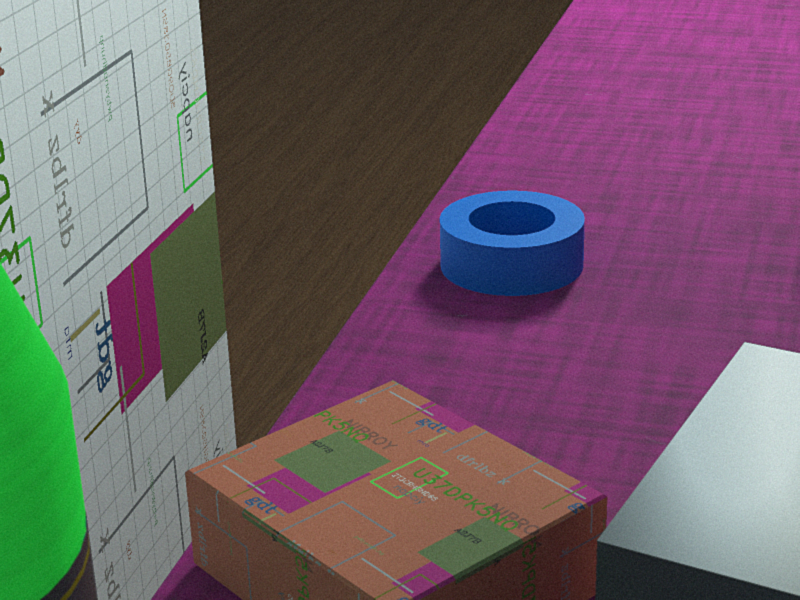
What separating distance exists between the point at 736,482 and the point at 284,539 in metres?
0.12

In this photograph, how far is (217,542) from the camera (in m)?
0.42

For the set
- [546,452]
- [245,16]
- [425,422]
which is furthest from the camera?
[245,16]

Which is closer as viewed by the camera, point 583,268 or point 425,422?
point 425,422

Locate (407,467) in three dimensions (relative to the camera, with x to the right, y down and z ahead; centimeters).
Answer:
(0.2, 4.3, 41.9)

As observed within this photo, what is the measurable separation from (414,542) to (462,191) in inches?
11.76

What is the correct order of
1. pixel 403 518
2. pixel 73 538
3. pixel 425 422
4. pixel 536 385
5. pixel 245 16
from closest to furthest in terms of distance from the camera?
pixel 73 538 → pixel 403 518 → pixel 425 422 → pixel 536 385 → pixel 245 16

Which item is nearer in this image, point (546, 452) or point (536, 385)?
point (546, 452)

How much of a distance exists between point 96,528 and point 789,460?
2.963ft

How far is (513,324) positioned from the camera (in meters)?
0.56

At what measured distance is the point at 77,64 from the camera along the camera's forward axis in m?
1.06

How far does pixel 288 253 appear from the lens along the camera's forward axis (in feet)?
9.15

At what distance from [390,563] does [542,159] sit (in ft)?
1.14

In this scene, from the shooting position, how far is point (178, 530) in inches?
51.57

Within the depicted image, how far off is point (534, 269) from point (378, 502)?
0.616 feet

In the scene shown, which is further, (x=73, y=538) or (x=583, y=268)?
(x=583, y=268)

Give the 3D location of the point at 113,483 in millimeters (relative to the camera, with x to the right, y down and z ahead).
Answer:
(-210, 134, 1182)

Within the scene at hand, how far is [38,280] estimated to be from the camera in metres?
1.04

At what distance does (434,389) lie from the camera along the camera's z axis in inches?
20.38

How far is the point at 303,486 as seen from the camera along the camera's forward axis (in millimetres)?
412

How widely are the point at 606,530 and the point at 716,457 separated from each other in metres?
0.04

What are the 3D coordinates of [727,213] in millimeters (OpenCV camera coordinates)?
(130, -34, 639)

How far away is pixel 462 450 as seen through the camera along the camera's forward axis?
0.43 m
